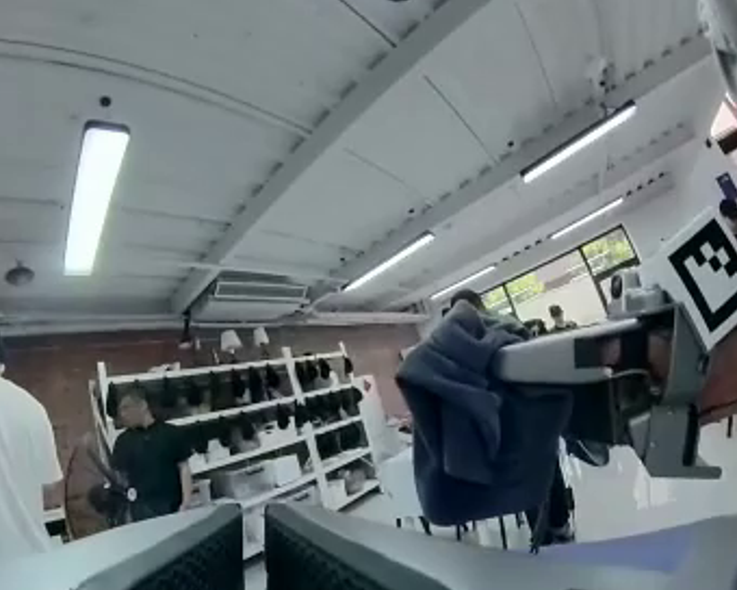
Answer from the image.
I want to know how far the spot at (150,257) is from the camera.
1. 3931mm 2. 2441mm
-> 2
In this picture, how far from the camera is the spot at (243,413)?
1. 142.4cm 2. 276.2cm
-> 2
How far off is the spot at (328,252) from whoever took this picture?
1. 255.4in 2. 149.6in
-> 2
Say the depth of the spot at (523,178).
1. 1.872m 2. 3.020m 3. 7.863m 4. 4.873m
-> 2
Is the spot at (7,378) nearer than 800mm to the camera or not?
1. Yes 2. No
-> 2
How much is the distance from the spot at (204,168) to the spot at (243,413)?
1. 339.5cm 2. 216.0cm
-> 2
